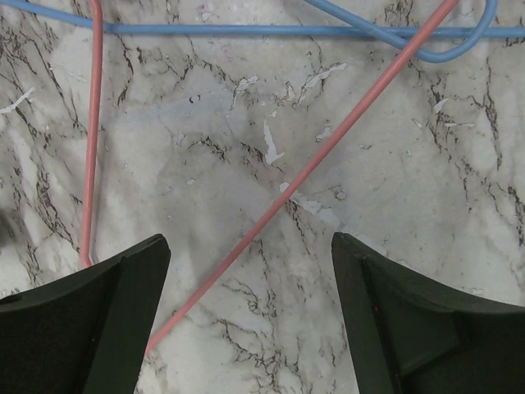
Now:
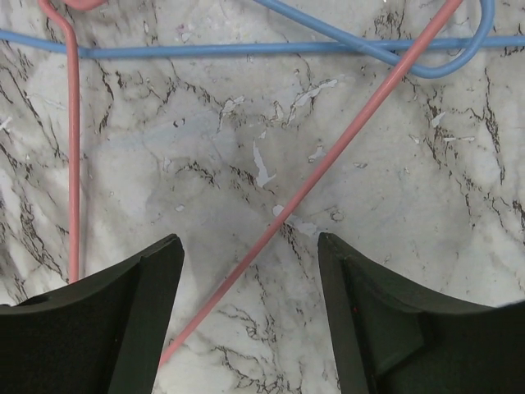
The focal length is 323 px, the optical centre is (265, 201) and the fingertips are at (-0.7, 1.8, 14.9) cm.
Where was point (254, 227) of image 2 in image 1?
[260, 203]
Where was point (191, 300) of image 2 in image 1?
[196, 272]
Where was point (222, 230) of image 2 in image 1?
[230, 204]
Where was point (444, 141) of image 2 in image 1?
[445, 126]
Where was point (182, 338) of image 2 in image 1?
[184, 310]
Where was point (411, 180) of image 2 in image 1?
[412, 163]
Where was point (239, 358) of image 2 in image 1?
[240, 331]
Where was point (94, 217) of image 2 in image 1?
[108, 188]
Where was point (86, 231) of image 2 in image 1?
[99, 201]
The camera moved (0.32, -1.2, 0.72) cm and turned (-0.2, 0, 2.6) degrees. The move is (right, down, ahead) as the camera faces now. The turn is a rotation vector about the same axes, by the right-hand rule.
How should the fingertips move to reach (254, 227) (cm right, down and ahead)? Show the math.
Same point in image 1: (260, 203)
Lens distortion: small
Without the rotation = (260, 203) rotated by (0.2, 0, -2.6) degrees = (260, 202)
Disparity in y = 202 − 227 = -25 px
Pixels from centre = 202 − 201 = 1 px
Depth = (focal length × move down − pixels from centre × move ahead) / disparity = (323 × (-1.2) − 1 × 0.72) / (-25) = (-387.6 − 0.72) / (-25) = -388.32 / (-25) = 15.5 cm
Right of the camera = (x − centre x) × depth / focal length = (254 − 265) × 15.5 / 323 = -0.5 cm
Down from the camera = (y − centre y) × depth / focal length = (227 − 201) × 15.5 / 323 = 1.2 cm
From the fingertips = (right, down, depth) − fingertips = (-0.5, 1.2, 15.5) − (-0.7, 1.8, 14.9) = (0.2, -0.6, 0.6) cm
Between the fingers? maybe
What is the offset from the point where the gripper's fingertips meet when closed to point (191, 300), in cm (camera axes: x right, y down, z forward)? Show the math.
Same point in image 1: (196, 272)
Lens distortion: small
Without the rotation = (196, 272) rotated by (0.2, 0, -2.6) degrees = (199, 274)
Disparity in y = 274 − 300 = -26 px
Pixels from centre = 274 − 201 = 73 px
Depth = (focal length × move down − pixels from centre × move ahead) / disparity = (323 × (-1.2) − 73 × 0.72) / (-26) = (-387.6 − 52.56) / (-26) = -440.16 / (-26) = 16.9 cm
Right of the camera = (x − centre x) × depth / focal length = (191 − 265) × 16.9 / 323 = -3.9 cm
Down from the camera = (y − centre y) × depth / focal length = (300 − 201) × 16.9 / 323 = 5.2 cm
From the fingertips = (right, down, depth) − fingertips = (-3.9, 5.2, 16.9) − (-0.7, 1.8, 14.9) = (-3.2, 3.4, 2.0) cm
Between the fingers? no
